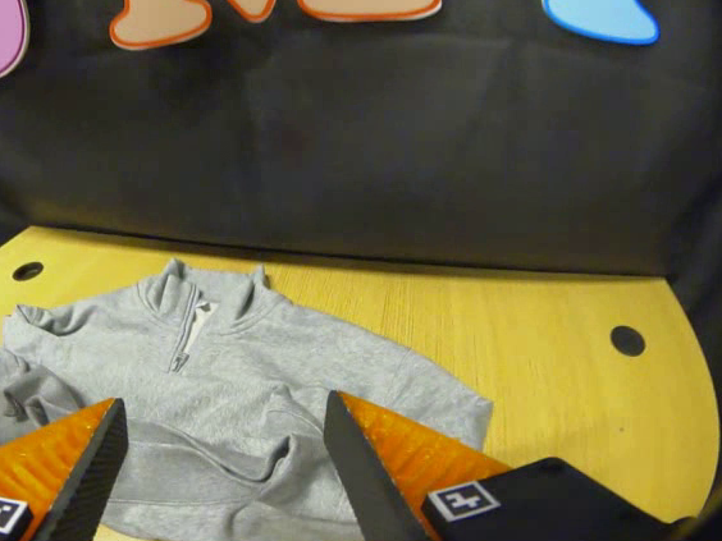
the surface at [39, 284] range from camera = 44.6cm
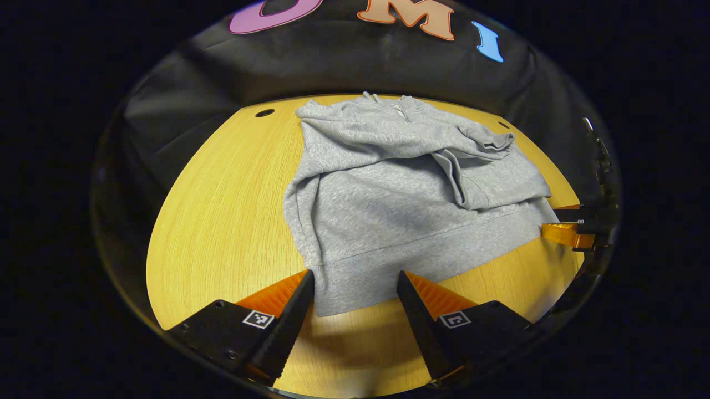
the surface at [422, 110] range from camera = 38.1cm
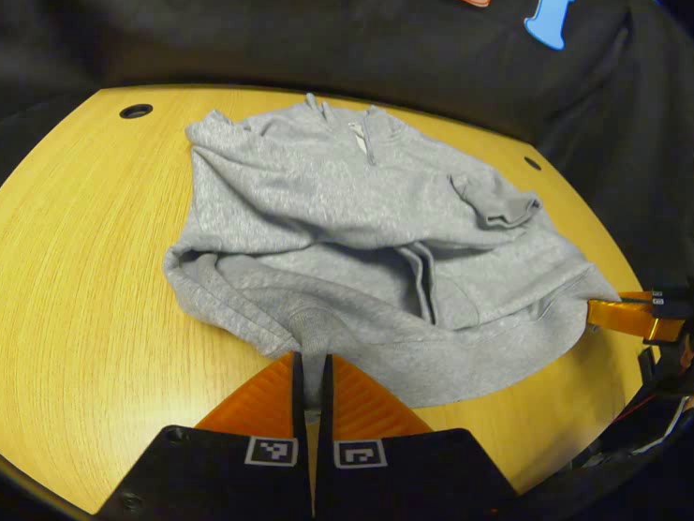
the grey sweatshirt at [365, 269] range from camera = 23.7cm
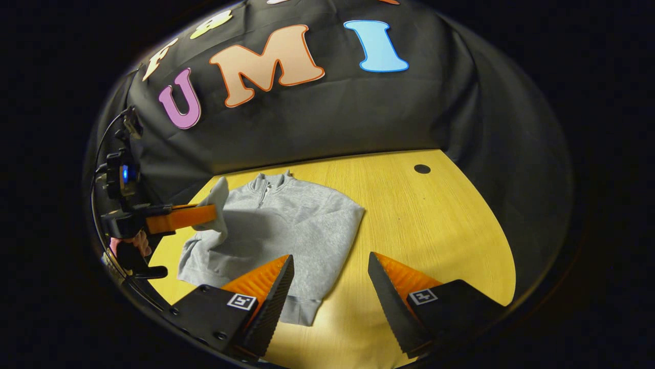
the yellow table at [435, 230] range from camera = 28.7cm
